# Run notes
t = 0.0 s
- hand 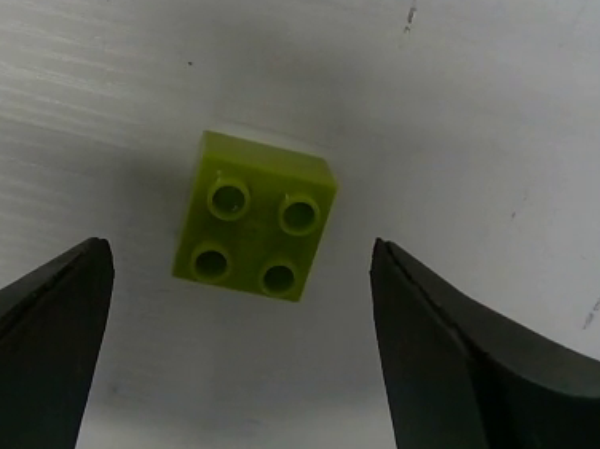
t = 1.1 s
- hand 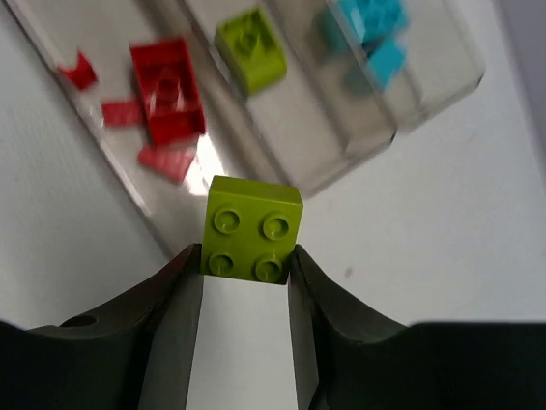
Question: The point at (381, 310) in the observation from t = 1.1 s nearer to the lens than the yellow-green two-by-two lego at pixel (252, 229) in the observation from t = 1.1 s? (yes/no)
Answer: no

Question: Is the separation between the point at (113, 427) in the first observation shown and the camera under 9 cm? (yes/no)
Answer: no

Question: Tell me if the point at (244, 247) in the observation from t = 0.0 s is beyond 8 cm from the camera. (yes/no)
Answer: yes

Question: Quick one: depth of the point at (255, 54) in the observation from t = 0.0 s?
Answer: around 14.6 cm

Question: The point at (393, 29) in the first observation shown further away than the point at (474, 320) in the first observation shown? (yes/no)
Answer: yes

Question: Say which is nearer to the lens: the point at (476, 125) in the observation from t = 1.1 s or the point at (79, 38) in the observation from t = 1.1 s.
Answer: the point at (79, 38) in the observation from t = 1.1 s

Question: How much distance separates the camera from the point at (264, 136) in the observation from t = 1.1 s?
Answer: around 27.6 cm

